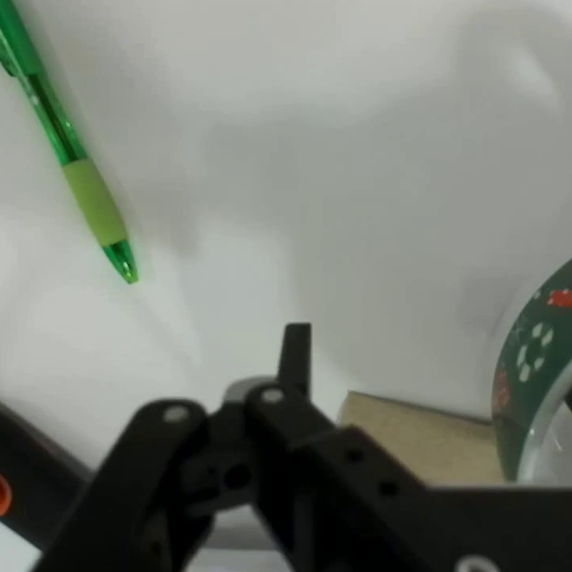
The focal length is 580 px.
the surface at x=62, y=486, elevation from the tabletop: 20 millimetres
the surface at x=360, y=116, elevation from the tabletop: 0 millimetres
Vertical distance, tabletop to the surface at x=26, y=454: 16 millimetres
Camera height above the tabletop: 203 millimetres
